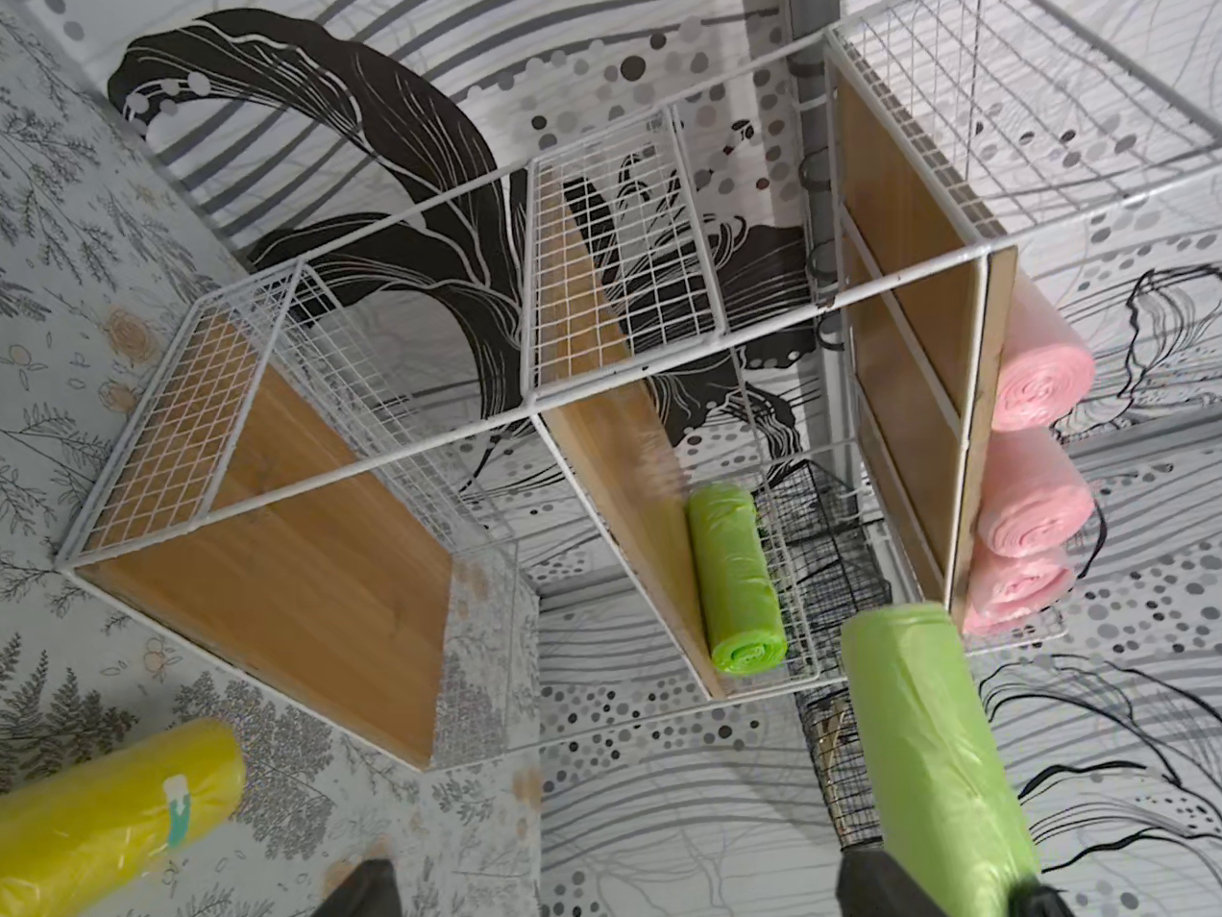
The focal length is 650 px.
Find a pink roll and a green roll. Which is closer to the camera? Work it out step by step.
Pink roll: at (1036, 492), depth ≈ 30.6 cm
Green roll: at (747, 636), depth ≈ 42.3 cm
Depths: 30.6 < 42.3
Closer to the camera: pink roll
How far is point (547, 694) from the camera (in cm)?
86.3
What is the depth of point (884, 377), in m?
0.41
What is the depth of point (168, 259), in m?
0.40
